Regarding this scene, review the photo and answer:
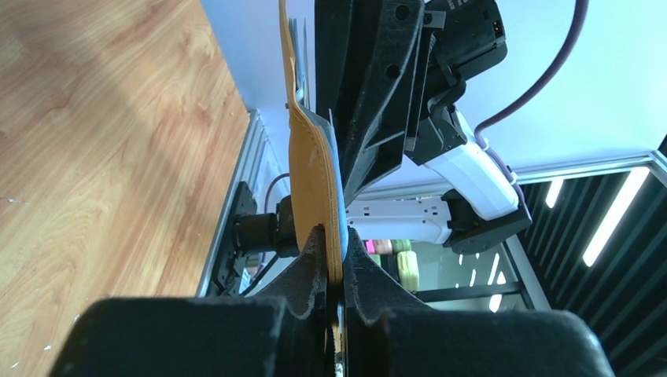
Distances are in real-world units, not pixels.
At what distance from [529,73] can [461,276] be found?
160.43 inches

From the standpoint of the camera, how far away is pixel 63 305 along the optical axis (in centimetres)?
24.8

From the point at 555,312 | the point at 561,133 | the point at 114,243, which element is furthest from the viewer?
the point at 561,133

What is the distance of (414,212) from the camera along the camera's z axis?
1.689 feet

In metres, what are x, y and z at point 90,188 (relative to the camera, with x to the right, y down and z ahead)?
(-0.211, -0.003, 0.285)

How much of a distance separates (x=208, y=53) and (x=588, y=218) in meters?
3.54

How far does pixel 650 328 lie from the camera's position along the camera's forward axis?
8.474 ft

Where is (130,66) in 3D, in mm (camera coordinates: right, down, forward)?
(-220, -132, 353)

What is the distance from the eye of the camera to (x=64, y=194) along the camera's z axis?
0.854 feet

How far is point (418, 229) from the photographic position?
51.0 cm

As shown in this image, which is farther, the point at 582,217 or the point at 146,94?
the point at 582,217

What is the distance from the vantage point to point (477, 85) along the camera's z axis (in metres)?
0.69

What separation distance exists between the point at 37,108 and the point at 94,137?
0.05 m

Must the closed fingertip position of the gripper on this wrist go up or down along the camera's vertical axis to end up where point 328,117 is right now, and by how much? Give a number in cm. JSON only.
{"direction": "up", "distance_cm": 5.8}

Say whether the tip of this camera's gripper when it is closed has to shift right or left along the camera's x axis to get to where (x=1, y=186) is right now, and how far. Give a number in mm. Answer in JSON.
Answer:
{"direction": "left", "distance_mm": 218}

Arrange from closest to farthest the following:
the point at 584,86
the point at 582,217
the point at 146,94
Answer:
the point at 146,94 < the point at 584,86 < the point at 582,217

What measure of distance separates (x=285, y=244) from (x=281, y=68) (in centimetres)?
35.6

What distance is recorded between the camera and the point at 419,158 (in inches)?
13.64

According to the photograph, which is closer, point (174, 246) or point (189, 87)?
point (174, 246)

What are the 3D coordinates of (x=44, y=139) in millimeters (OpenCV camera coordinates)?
(-220, -39, 250)

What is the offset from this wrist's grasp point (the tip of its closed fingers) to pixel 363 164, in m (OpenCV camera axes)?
(0.015, -0.033, 0.046)

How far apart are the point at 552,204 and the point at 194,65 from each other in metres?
3.91

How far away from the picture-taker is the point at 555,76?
2.255 ft

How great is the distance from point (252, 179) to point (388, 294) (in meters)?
0.61

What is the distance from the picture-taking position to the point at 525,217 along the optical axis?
1.485 ft

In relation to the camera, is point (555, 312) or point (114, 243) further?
point (114, 243)

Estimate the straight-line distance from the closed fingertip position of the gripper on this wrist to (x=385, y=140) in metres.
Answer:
0.08
